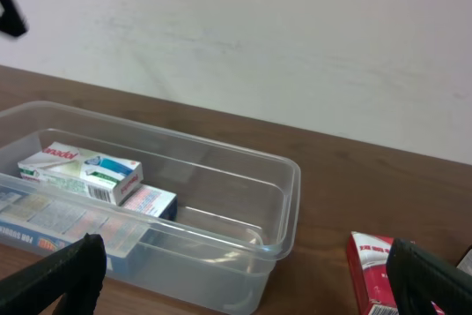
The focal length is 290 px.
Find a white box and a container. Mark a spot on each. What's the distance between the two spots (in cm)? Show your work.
White box: pixel (88, 173), depth ≈ 29.0 cm
Container: pixel (202, 261), depth ≈ 21.8 cm
Offset across the image ≈ 14.2 cm
Depth offset = 29.0 − 21.8 = 7.2 cm
Total distance = √(offset across the image² + depth offset²) = √(14.2² + 7.2²) = 15.9 cm
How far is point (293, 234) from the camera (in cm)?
21.4
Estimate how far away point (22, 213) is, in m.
0.252
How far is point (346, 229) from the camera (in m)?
0.368
